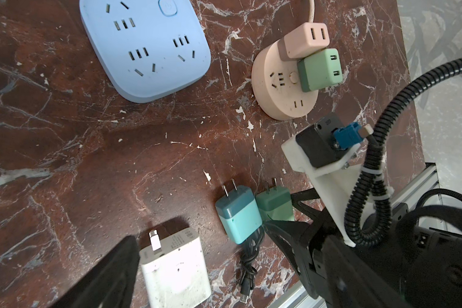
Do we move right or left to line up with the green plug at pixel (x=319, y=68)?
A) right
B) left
A
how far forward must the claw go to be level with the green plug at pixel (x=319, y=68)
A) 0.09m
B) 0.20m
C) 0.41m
B
